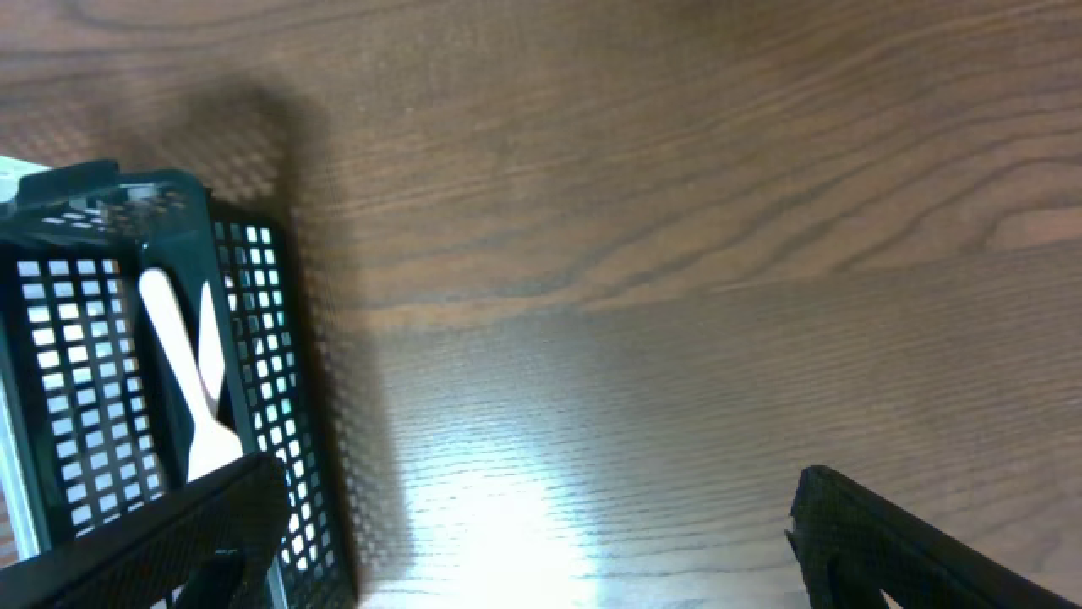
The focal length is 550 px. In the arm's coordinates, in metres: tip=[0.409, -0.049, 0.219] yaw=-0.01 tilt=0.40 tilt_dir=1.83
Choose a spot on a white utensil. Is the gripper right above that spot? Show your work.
White utensil: pixel (215, 442)
Going straight down, the gripper lands at: (583, 346)
Error right in the picture ≈ -0.224 m
Error up in the picture ≈ -0.061 m
Picture right, in the arm's axes = (cos(yaw), sin(yaw)) = (cos(-0.01), sin(-0.01)) = (1.000, -0.010)
Picture up, in the arm's axes = (-sin(yaw), cos(yaw)) = (0.010, 1.000)
Move = error right × picture right + error up × picture up = -0.224 × (1.000, -0.010) + (-0.061) × (0.010, 1.000) = (-0.225, -0.059) m
New position = tip + move = (0.409, -0.049) + (-0.225, -0.059) = (0.184, -0.108) m
Length of the move = √((-0.225)² + (-0.059)²) = 0.233 m
Lined up (within 0.02 m)? 0.233 ≥ 0.02, so no
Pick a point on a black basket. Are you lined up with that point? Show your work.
Black basket: pixel (98, 222)
Going straight down, the gripper lands at: (583, 346)
Error right in the picture ≈ -0.260 m
Error up in the picture ≈ 0.069 m
Picture right, in the arm's axes = (cos(yaw), sin(yaw)) = (cos(-0.01), sin(-0.01)) = (1.000, -0.010)
Picture up, in the arm's axes = (-sin(yaw), cos(yaw)) = (0.010, 1.000)
Move = error right × picture right + error up × picture up = -0.260 × (1.000, -0.010) + 0.069 × (0.010, 1.000) = (-0.259, 0.072) m
New position = tip + move = (0.409, -0.049) + (-0.259, 0.072) = (0.150, 0.023) m
Length of the move = √((-0.259)² + 0.072²) = 0.269 m
Lined up (within 0.02 m)? 0.269 ≥ 0.02, so no
